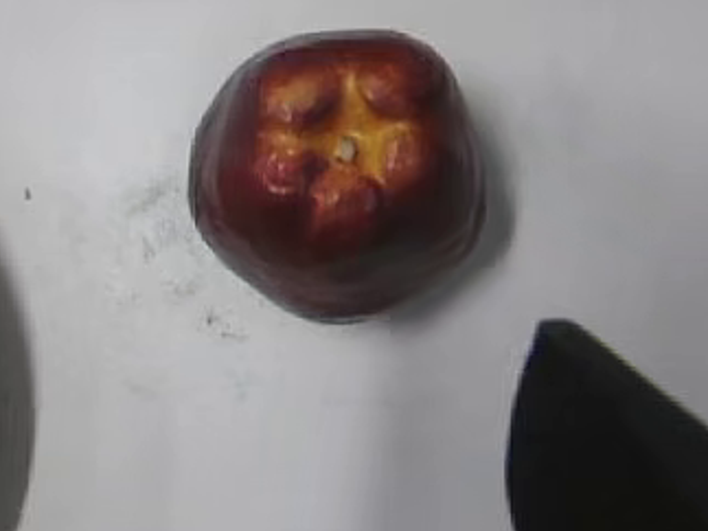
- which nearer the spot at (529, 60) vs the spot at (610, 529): spot at (610, 529)
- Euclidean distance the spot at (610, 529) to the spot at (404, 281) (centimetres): 14
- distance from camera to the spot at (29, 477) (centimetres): 29
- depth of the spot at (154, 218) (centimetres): 29
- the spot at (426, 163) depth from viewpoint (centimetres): 21
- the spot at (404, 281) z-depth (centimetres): 24
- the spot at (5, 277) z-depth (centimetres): 29
